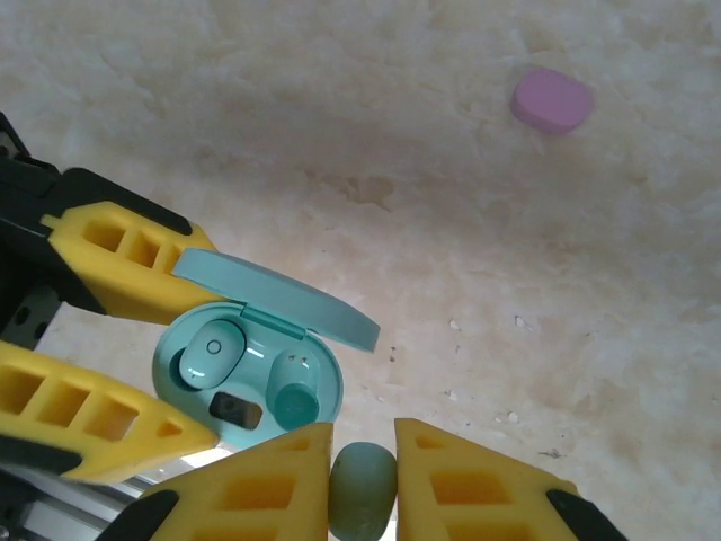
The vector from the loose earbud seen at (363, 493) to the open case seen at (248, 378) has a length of 6 cm.
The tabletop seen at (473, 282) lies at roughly 35 cm from the camera.
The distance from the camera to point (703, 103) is 36 cm.
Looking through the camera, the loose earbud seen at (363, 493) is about 8 cm away.
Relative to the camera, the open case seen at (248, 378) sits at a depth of 13 cm.
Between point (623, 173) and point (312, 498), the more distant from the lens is point (623, 173).
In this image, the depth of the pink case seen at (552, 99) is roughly 35 cm.
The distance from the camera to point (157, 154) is 39 cm.
